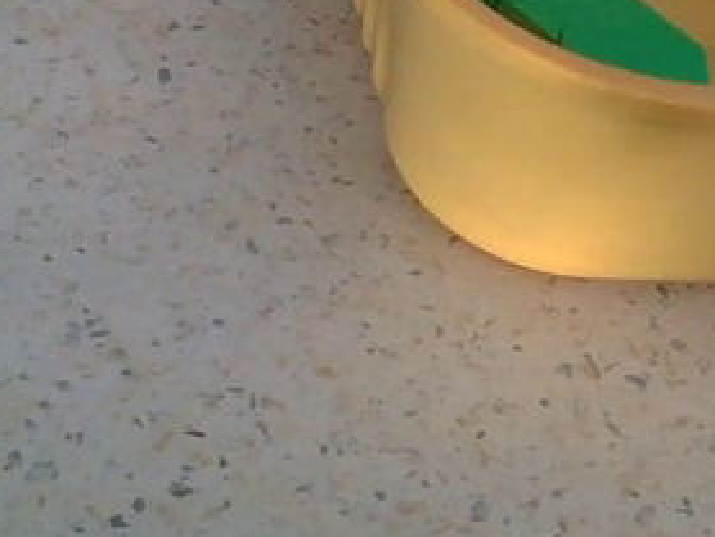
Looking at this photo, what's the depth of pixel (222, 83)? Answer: Approximately 0.246m.
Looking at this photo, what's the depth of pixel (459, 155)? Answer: Approximately 0.195m.
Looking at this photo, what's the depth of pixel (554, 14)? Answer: Approximately 0.249m.
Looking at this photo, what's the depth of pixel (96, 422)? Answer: Approximately 0.184m.
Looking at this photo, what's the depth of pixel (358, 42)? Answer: Approximately 0.264m.
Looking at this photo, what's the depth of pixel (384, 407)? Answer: Approximately 0.197m.
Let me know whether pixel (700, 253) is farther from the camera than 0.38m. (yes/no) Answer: No.
